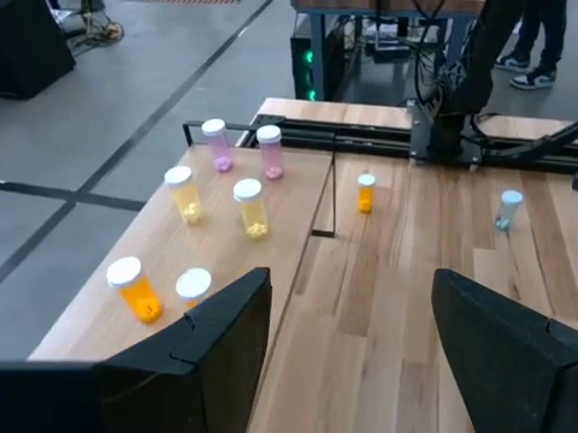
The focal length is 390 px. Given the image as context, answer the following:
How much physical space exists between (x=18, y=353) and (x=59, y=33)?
2546mm

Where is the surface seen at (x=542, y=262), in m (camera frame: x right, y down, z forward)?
(0.351, 0.064, 0.506)

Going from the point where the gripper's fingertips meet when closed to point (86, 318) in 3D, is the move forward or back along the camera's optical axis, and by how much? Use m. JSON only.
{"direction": "forward", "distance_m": 0.250}

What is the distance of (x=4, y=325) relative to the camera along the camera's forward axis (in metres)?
1.548

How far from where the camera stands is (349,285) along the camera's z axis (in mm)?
519

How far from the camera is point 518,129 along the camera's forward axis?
72.2 cm

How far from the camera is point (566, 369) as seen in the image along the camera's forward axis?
55 mm

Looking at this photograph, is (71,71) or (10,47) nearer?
(10,47)

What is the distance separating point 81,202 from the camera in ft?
6.630

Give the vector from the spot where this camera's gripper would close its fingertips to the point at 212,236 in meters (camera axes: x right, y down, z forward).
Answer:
(-0.098, 0.001, 0.305)

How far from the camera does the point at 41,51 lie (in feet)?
9.603

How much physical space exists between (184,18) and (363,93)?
2.387 metres

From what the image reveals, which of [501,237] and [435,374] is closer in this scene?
[435,374]

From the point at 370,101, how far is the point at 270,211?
1.951 meters

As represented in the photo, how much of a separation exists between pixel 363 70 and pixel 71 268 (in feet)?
6.462

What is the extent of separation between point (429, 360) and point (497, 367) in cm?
40.6

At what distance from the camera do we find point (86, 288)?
15.11 inches

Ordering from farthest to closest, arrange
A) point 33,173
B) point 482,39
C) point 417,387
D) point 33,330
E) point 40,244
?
1. point 33,173
2. point 40,244
3. point 33,330
4. point 482,39
5. point 417,387

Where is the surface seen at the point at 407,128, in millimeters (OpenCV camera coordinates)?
(239, -177, 764)

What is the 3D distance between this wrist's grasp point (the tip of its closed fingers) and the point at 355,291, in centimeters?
41.7

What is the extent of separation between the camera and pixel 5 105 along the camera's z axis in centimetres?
284.4

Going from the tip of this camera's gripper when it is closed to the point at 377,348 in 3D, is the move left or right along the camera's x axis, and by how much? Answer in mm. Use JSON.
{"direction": "right", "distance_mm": 86}

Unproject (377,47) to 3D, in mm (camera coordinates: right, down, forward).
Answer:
(559, -1061, 2405)

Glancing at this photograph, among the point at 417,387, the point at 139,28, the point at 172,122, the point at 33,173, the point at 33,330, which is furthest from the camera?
the point at 139,28

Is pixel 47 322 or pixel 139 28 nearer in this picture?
pixel 47 322

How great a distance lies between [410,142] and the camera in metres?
0.722

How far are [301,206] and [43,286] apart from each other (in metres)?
1.612
